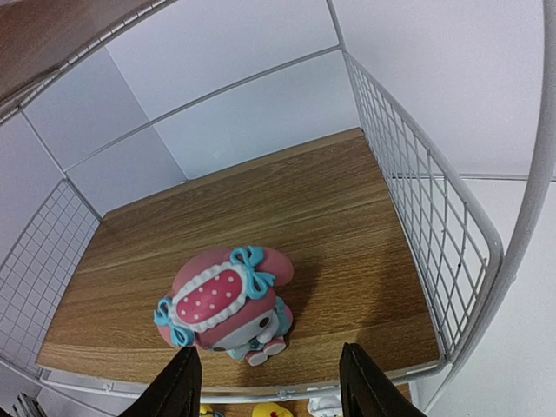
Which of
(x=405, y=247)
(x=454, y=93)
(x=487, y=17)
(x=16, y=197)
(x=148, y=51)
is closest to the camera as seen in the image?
(x=405, y=247)

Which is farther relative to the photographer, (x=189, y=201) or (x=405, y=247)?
(x=189, y=201)

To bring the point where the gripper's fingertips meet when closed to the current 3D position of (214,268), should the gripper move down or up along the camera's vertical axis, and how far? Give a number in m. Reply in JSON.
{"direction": "up", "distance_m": 0.032}

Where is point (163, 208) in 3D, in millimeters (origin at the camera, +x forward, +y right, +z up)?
(260, -98, 1)

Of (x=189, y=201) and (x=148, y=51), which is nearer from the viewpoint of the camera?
(x=189, y=201)

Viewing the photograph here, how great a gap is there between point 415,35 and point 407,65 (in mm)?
55

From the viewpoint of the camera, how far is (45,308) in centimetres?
20.6

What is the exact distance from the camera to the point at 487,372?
0.817 feet

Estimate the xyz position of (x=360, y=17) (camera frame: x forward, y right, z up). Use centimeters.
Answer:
(38.6, 13.9, 29.8)

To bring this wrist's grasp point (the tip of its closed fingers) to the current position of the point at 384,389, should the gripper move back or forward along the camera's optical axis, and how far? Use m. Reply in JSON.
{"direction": "back", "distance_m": 0.030}

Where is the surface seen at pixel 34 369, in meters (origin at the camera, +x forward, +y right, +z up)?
(0.172, -0.202, -0.136)

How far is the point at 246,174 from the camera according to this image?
24.6cm

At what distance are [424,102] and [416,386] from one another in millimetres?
430

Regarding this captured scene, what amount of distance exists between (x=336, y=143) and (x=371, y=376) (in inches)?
7.43

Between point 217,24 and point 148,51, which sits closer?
point 217,24

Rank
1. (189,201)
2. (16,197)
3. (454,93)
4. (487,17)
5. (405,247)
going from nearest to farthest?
(405,247)
(189,201)
(487,17)
(454,93)
(16,197)

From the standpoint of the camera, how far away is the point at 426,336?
104 mm

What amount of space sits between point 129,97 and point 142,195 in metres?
0.27

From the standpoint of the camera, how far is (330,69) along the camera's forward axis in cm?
47.6

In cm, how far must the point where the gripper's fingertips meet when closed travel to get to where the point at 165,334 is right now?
3.9

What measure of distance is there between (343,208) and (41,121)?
65.8cm

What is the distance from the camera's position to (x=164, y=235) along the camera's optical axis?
0.23 m

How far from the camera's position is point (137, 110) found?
72.9 cm

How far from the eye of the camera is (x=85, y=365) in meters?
0.16

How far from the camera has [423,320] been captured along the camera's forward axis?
11.0 centimetres

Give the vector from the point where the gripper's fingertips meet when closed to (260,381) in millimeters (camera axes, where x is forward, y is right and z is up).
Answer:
(25, -5, -25)

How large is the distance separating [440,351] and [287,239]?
0.10 meters
